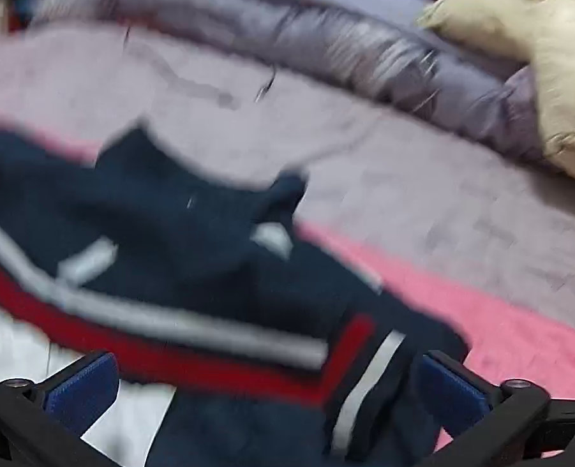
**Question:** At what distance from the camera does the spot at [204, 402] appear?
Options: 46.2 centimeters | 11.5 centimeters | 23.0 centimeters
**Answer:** 23.0 centimeters

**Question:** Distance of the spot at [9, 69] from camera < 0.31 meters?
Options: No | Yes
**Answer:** No

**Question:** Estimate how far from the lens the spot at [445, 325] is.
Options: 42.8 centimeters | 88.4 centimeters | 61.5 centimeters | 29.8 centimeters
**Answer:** 29.8 centimeters

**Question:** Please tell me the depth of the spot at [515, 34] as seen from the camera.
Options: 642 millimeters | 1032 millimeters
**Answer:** 642 millimeters

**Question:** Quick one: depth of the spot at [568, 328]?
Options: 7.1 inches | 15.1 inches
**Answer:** 15.1 inches

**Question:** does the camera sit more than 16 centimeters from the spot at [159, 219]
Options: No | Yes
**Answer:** Yes

